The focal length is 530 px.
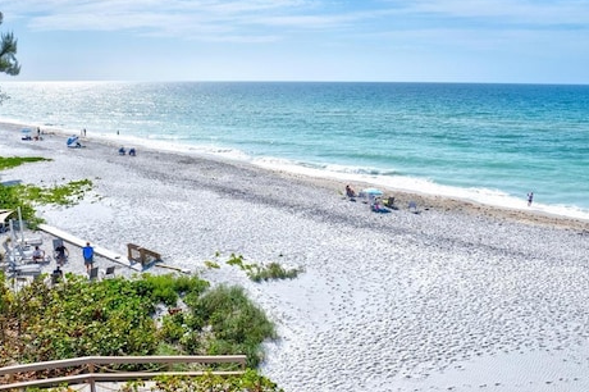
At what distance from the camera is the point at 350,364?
42.0 feet

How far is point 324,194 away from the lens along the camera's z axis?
3343 centimetres

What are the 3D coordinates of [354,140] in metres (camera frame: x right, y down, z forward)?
(7.00, -6.60, 62.47)

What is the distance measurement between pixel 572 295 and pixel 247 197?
17.8 metres

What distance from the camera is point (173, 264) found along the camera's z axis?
18.1 meters

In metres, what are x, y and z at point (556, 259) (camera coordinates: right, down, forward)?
(10.42, 2.52, 21.53)

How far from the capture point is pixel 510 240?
2421 centimetres

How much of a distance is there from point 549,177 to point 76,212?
34091mm

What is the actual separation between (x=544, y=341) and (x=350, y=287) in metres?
5.73

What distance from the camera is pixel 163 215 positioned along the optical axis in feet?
81.8

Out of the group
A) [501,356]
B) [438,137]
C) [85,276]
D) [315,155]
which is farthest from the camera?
[438,137]

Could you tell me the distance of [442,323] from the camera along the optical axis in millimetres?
15093

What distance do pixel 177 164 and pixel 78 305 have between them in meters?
31.2

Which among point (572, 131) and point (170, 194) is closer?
point (170, 194)

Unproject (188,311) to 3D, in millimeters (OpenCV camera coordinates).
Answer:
(-2887, 3157, 14341)

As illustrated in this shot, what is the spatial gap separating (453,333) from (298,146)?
4479 cm

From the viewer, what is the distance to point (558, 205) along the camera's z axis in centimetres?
3343

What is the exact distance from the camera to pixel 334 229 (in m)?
24.5

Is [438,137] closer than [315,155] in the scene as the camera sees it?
No

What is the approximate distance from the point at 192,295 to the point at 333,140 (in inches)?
1943

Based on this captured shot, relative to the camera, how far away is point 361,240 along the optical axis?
2293 cm

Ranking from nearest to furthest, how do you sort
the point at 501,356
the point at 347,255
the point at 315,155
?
the point at 501,356 → the point at 347,255 → the point at 315,155

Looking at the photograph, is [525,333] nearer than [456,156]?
Yes
